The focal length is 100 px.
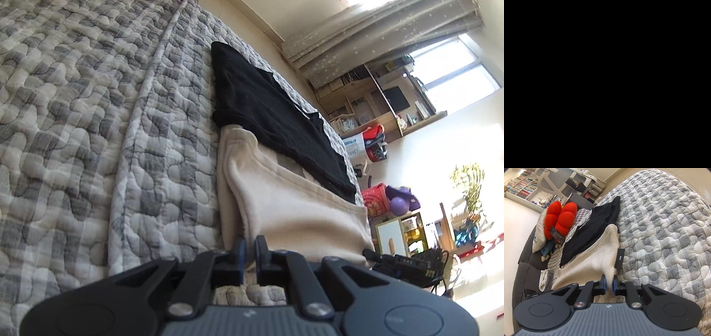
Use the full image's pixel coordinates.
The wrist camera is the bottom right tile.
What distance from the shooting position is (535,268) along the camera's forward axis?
809 millimetres

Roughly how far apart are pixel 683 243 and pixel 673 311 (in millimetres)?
107

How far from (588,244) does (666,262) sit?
224 millimetres

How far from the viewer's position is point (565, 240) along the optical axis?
61.3cm

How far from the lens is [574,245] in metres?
0.396

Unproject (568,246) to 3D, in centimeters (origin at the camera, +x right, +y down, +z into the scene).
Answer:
(-20.8, -3.9, 47.4)

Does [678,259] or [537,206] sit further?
[537,206]

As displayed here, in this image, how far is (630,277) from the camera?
155 mm

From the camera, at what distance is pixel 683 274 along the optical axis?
0.305 feet

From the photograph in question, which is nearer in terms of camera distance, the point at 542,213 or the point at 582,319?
the point at 582,319

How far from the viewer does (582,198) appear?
89.8cm

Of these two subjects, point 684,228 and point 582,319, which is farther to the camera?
point 684,228

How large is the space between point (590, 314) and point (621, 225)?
211 millimetres

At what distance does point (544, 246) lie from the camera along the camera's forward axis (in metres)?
0.844

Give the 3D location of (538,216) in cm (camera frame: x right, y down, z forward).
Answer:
(-118.9, -64.1, 123.4)

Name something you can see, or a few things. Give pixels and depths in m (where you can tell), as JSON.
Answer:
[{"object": "black size tag", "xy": [620, 258]}, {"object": "red flower cushion", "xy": [559, 219], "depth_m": 0.634}, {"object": "white office chair", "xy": [562, 182], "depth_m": 0.797}, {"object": "quilt", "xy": [666, 232], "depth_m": 0.134}, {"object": "blue plush toy", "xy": [546, 252], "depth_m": 0.832}, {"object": "cream garment", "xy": [594, 258], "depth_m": 0.201}]

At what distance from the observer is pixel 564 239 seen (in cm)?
65.4

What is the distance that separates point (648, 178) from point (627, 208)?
0.136 m
